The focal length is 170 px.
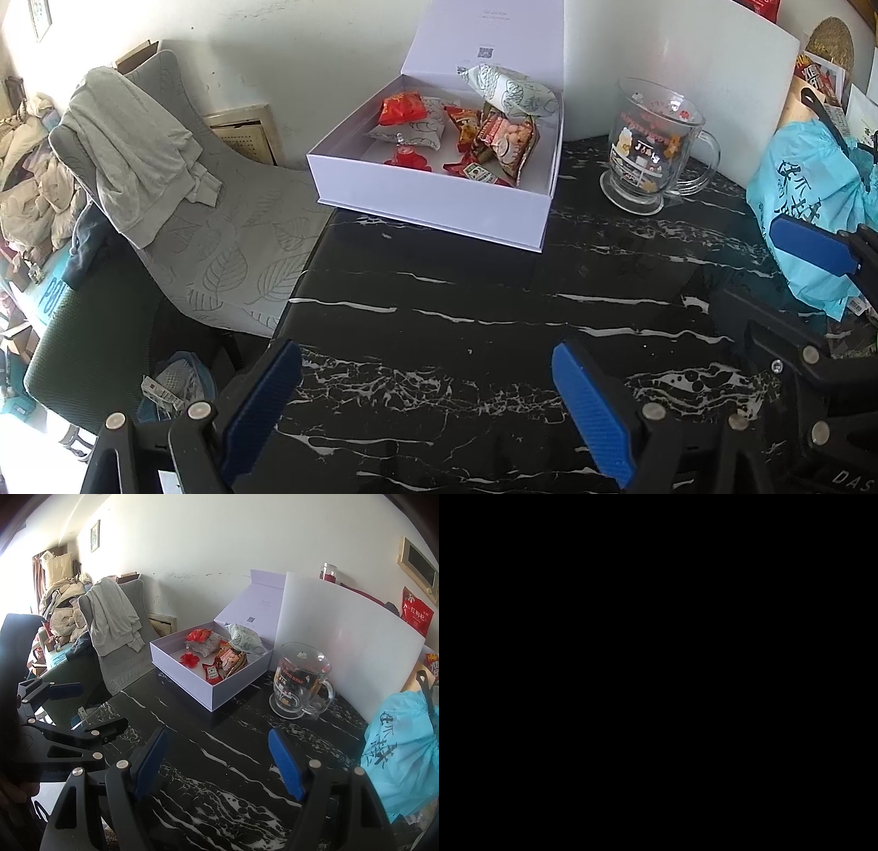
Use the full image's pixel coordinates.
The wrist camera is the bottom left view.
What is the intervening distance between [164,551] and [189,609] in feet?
1.362

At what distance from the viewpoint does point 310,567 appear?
0.438m

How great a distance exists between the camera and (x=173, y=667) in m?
0.339

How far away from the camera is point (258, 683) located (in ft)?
1.228

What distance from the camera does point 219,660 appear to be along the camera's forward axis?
419 mm

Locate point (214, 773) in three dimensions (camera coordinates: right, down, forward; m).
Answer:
(-0.005, 0.126, 0.215)

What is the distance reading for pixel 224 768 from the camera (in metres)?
0.222

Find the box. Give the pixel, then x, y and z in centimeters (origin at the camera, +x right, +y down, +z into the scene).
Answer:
(181,675), at (-7.2, -1.7, 32.7)

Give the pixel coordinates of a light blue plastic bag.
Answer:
(398,755)

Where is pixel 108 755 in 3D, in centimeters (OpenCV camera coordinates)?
(-17.9, 11.7, 21.6)

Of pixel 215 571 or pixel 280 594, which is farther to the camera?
pixel 215 571

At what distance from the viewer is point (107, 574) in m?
1.143

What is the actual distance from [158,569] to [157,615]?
324 mm

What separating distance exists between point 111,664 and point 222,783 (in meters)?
0.828

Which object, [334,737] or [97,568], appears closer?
[334,737]

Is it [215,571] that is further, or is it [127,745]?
[215,571]

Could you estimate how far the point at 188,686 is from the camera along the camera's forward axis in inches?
12.92

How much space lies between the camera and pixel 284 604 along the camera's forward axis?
0.320m

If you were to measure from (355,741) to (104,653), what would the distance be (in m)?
1.024
